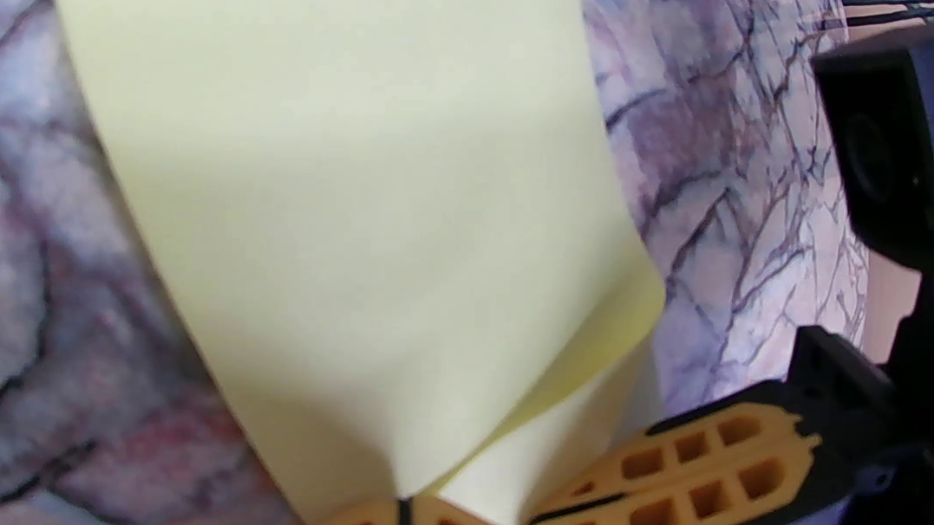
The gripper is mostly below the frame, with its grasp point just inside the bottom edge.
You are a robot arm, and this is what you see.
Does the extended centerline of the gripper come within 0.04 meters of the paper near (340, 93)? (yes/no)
no
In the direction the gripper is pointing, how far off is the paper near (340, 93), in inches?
0.9 inches
